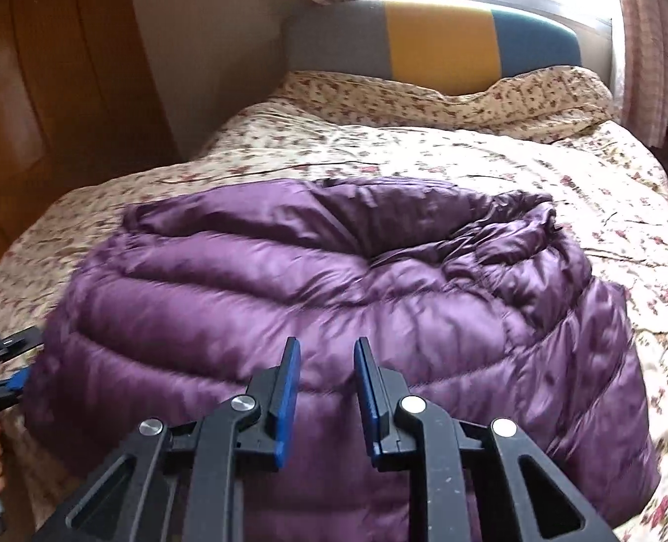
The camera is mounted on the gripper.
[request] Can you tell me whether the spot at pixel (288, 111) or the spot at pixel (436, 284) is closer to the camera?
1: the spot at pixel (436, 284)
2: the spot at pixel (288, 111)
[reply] 1
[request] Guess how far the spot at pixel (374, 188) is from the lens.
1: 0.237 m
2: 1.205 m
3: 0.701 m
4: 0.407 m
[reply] 1
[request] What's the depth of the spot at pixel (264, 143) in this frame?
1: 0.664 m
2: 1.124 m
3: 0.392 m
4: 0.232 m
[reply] 1
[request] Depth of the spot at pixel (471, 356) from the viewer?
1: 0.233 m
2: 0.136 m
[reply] 2
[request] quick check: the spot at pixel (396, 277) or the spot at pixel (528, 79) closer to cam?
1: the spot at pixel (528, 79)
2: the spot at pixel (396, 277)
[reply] 2
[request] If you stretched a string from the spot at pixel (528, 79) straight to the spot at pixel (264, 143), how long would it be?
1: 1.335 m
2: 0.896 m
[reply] 2
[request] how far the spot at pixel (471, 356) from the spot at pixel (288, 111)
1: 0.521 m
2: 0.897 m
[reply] 2
